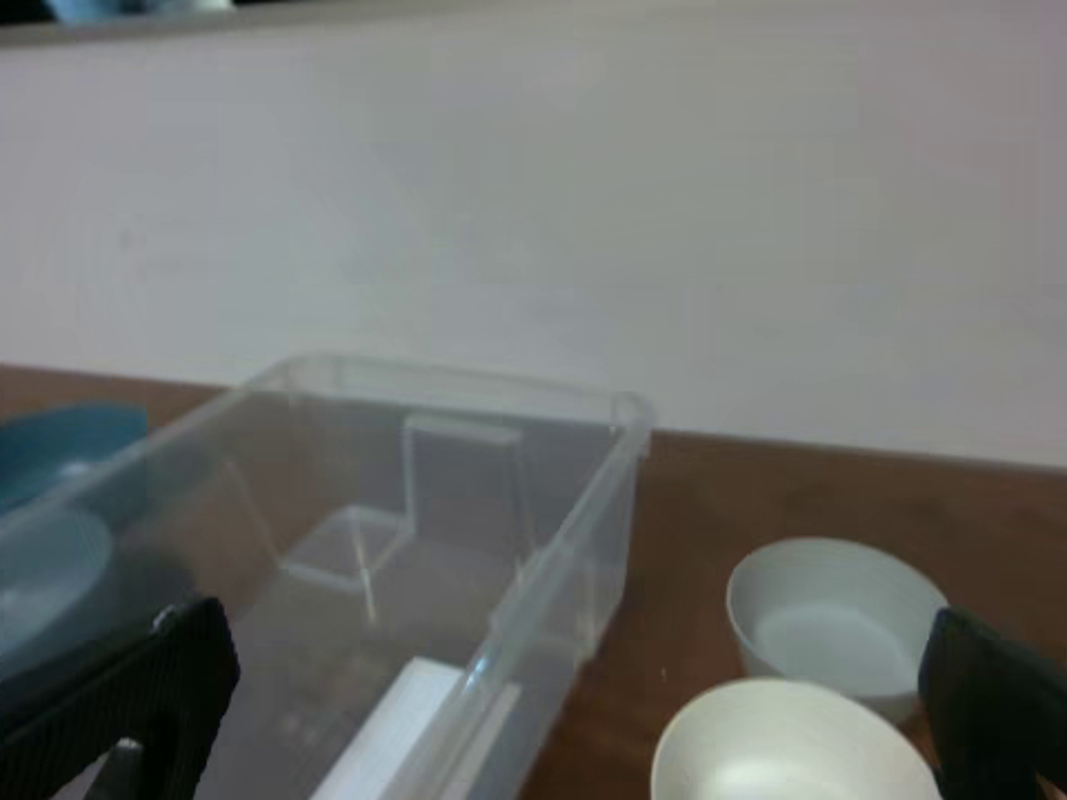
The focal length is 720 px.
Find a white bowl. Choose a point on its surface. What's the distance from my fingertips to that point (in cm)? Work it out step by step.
Where the fingertips would meet: at (565, 662), depth ≈ 9.5 cm
White bowl: at (768, 741), depth ≈ 33.9 cm
Ahead = object depth − fingertip depth = 33.9 − 9.5 = 24.4 cm
Right of the fingertips ≈ 9.5 cm
Down from the fingertips ≈ 12.8 cm
Straight-line distance = √(ahead² + right² + down²) = √(24.4² + 9.5² + 12.8²) = 29.1 cm
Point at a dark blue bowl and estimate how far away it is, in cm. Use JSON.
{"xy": [18, 456], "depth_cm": 60.9}
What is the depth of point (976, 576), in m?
0.47
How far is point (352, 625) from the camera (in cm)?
45.2
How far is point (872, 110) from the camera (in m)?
0.50
